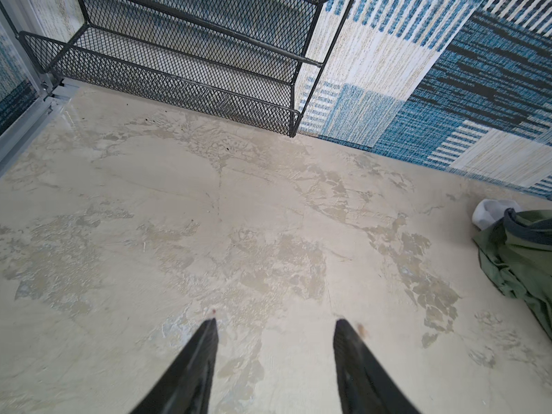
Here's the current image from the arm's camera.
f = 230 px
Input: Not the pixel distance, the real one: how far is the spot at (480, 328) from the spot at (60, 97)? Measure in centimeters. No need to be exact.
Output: Roughly 74 centimeters.
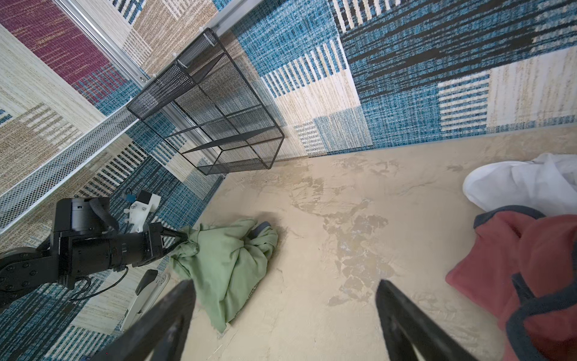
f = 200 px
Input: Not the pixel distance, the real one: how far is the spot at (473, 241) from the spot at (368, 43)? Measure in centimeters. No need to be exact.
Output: Roughly 35 centimeters.
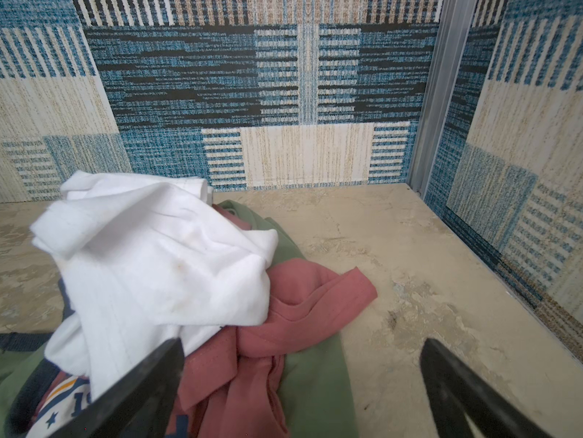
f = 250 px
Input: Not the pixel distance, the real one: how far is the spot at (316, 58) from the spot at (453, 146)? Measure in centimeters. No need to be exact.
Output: Roughly 27 centimeters.
